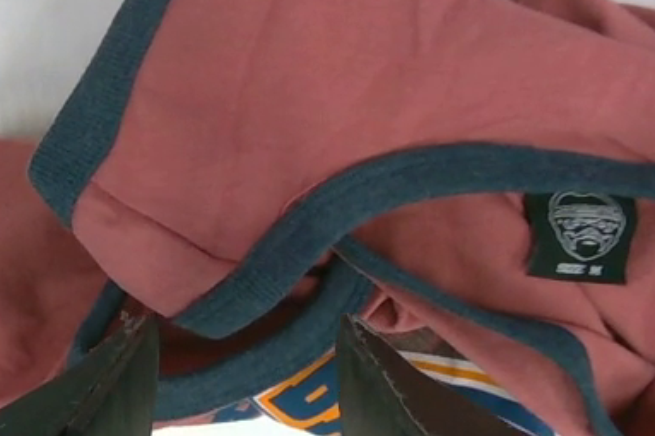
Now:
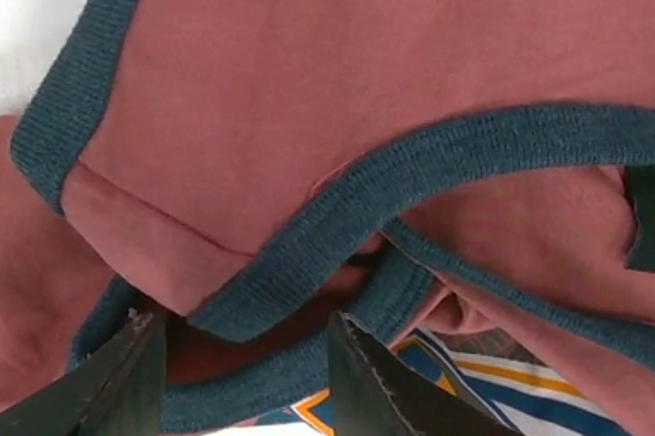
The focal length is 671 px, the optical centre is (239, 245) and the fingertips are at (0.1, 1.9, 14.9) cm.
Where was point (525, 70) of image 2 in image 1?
[450, 116]
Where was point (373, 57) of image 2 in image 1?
[333, 101]
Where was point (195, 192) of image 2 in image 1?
[189, 208]
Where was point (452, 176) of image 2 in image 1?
[394, 199]
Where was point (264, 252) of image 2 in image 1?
[247, 259]
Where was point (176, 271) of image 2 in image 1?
[170, 277]
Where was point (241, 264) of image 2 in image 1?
[228, 269]
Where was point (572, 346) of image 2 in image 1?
[485, 340]
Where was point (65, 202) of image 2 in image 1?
[76, 217]
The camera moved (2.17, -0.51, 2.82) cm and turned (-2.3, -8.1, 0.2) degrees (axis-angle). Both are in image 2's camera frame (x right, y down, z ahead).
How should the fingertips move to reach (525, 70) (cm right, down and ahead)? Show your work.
In image 1: (450, 116)
Lens distortion: small
With the camera's turn undone = (450, 116) rotated by (2.3, 8.1, -0.2) degrees = (562, 79)
Shift in x = 562 - 525 = 37 px
Pixels from centre = 562 - 239 = 323 px
Depth = (focal length * move right - pixels from centre * move ahead) / shift = (671 * 2.17 - 323 * 2.82) / 37 = (1456.07 - 910.86) / 37 = 545.21 / 37 = 14.7 cm
Right of the camera = (x - centre x) * depth / focal length = (525 - 239) * 14.7 / 671 = 6.3 cm
Down from the camera = (y - centre y) * depth / focal length = (70 - 245) * 14.7 / 671 = -3.8 cm
Offset = (right, down, depth) - fingertips = (6.3, -3.8, 14.7) - (0.1, 1.9, 14.9) = (6.2, -5.7, -0.2) cm
Between the fingers? no
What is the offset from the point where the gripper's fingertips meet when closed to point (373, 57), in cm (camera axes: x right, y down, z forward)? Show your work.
In image 1: (333, 101)
Lens distortion: small
With the camera's turn undone = (333, 101) rotated by (2.3, 8.1, -0.2) degrees = (433, 67)
Shift in x = 433 - 373 = 60 px
Pixels from centre = 433 - 239 = 194 px
Depth = (focal length * move right - pixels from centre * move ahead) / shift = (671 * 2.17 - 194 * 2.82) / 60 = (1456.07 - 547.08) / 60 = 908.99 / 60 = 15.1 cm
Right of the camera = (x - centre x) * depth / focal length = (373 - 239) * 15.1 / 671 = 3.0 cm
Down from the camera = (y - centre y) * depth / focal length = (57 - 245) * 15.1 / 671 = -4.2 cm
Offset = (right, down, depth) - fingertips = (3.0, -4.2, 15.1) - (0.1, 1.9, 14.9) = (2.9, -6.1, 0.2) cm
Between the fingers? no
